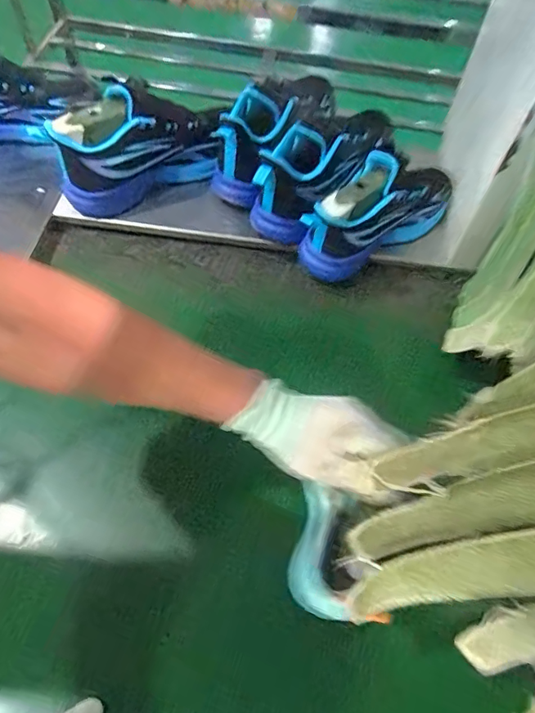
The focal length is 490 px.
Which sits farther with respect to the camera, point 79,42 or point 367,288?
point 79,42

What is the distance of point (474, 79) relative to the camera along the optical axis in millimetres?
954

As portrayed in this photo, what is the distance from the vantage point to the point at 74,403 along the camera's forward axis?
1.781ft

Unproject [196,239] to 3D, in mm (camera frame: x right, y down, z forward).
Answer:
(-97, -161, 673)

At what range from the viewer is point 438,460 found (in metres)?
0.38

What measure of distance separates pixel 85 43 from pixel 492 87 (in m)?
0.84

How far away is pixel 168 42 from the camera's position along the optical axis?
106.8 centimetres

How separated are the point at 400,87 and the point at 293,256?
64.5cm

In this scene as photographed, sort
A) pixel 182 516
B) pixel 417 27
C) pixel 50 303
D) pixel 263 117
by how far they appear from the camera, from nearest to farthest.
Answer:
pixel 50 303
pixel 182 516
pixel 263 117
pixel 417 27

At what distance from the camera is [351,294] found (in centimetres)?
65.5

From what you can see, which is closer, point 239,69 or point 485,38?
point 485,38

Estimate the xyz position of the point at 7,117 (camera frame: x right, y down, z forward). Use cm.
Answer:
(-36.3, -33.4, 68.5)

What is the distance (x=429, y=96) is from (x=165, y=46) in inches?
22.78

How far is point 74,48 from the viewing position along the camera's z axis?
1054 millimetres

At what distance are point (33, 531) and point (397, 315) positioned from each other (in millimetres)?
488

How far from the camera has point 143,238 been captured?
2.209 ft

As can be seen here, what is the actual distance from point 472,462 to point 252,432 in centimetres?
17.4

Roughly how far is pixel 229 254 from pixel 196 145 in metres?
0.15

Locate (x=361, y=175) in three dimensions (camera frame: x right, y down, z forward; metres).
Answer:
(0.112, -0.215, 0.583)

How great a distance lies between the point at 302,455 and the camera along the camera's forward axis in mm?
404

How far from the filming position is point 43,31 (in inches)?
41.04

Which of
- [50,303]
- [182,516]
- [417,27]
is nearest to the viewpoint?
[50,303]
